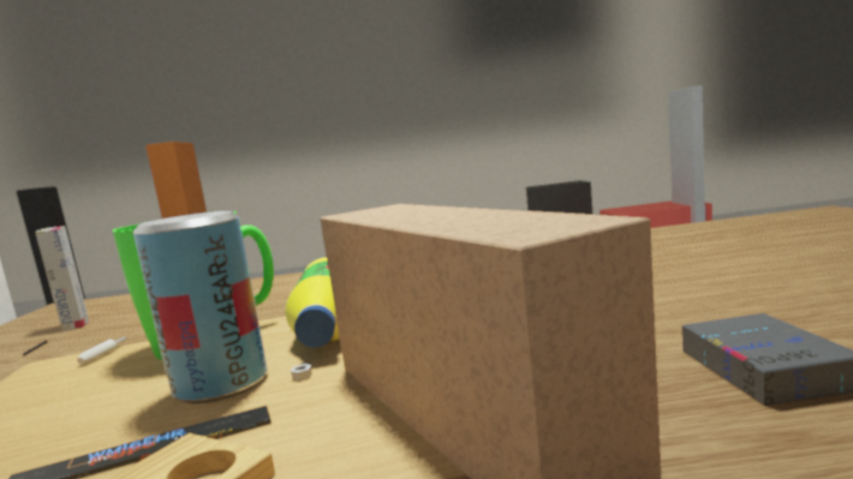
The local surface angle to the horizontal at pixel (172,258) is 90°.
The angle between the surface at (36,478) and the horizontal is 1°.
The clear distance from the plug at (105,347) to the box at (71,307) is 13.4 cm.
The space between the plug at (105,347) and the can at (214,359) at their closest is 13.8 cm.
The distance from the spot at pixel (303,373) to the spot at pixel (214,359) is 6.0 cm.
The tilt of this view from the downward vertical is 81°.
